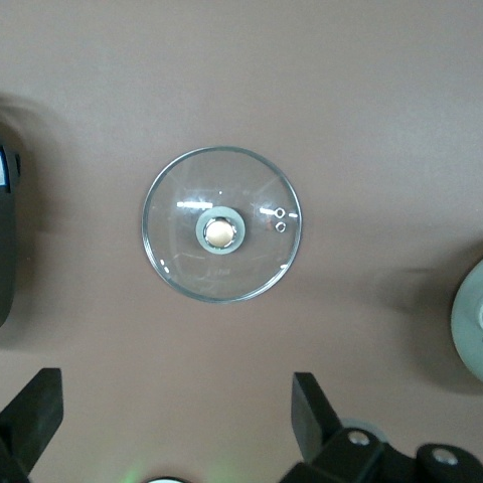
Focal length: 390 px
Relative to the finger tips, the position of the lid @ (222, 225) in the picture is higher.
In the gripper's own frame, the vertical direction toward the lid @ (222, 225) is up.
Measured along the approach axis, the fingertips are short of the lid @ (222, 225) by 39 cm.
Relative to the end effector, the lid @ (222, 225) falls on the right.
